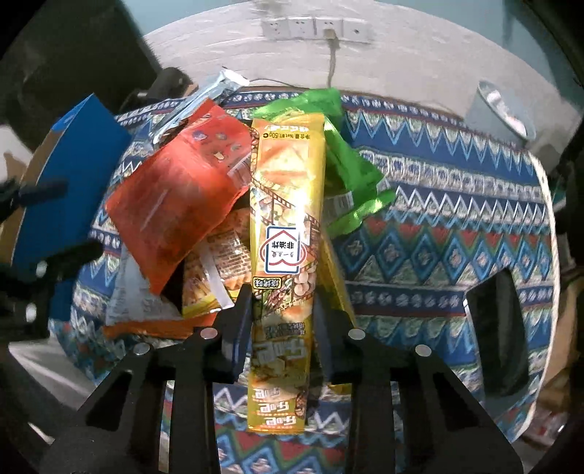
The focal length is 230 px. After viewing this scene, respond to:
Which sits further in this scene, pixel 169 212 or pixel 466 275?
pixel 466 275

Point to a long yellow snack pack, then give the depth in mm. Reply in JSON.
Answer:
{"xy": [287, 233], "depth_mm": 110}

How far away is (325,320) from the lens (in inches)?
3.52

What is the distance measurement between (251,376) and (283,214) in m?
0.092

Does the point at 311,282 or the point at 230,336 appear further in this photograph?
the point at 311,282

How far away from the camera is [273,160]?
0.358ft

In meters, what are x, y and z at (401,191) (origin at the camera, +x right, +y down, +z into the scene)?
(0.114, -0.043, 0.193)

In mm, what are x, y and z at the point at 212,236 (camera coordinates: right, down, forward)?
(-52, 1, 160)

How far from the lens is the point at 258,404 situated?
108 mm

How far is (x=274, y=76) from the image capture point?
69.4cm

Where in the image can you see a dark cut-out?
[500, 328]

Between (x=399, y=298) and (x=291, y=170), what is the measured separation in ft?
0.464

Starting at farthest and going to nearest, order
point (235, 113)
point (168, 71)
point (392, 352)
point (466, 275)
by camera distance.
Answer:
point (168, 71) → point (235, 113) → point (466, 275) → point (392, 352)

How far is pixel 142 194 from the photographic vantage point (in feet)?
0.458

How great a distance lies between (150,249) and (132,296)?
4.3 cm

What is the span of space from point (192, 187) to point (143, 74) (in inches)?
36.90

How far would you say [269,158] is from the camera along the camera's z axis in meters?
0.109

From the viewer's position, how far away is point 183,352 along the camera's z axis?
65 millimetres

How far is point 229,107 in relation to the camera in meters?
0.239
